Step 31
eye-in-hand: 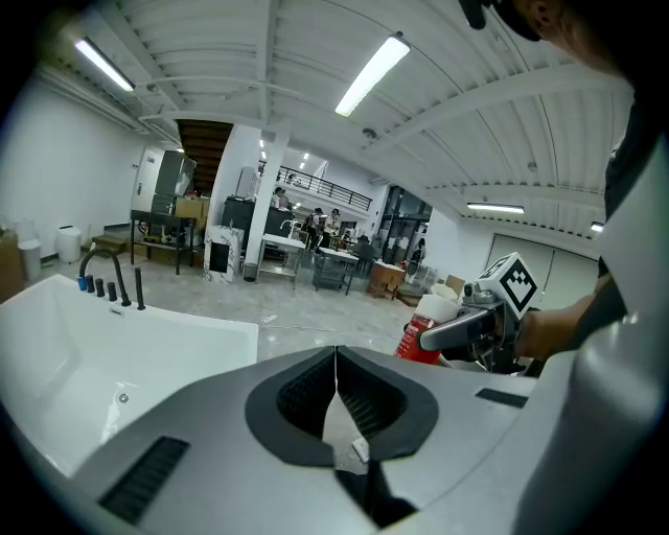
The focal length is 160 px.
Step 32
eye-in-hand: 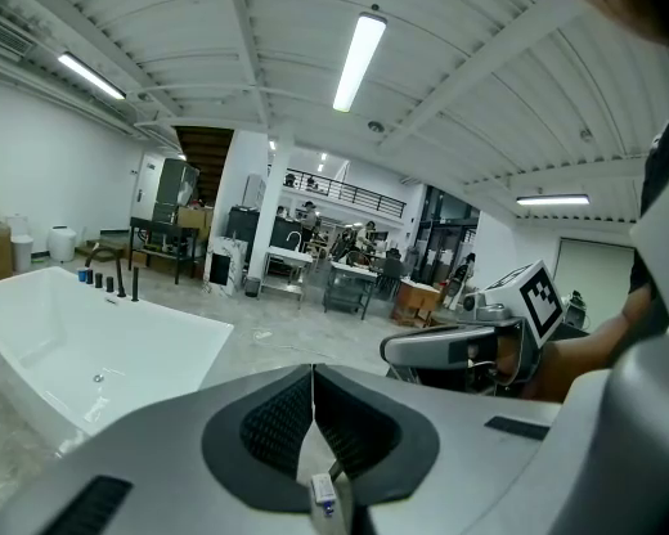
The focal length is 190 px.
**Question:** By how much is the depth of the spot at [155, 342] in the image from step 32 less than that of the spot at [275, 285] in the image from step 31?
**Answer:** 6.7 ft

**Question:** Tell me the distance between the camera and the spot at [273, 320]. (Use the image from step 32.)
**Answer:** ~7.4 ft

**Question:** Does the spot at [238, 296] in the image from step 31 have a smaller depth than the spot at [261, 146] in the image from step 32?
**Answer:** Yes

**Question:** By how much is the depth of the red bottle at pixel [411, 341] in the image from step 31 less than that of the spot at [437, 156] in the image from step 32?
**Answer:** 8.5 ft

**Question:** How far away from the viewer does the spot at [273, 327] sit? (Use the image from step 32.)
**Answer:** ~6.9 ft

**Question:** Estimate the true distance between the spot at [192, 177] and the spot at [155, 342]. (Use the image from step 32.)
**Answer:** ~12.1 ft

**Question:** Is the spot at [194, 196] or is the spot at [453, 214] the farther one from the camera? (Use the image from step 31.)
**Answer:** The spot at [453, 214]

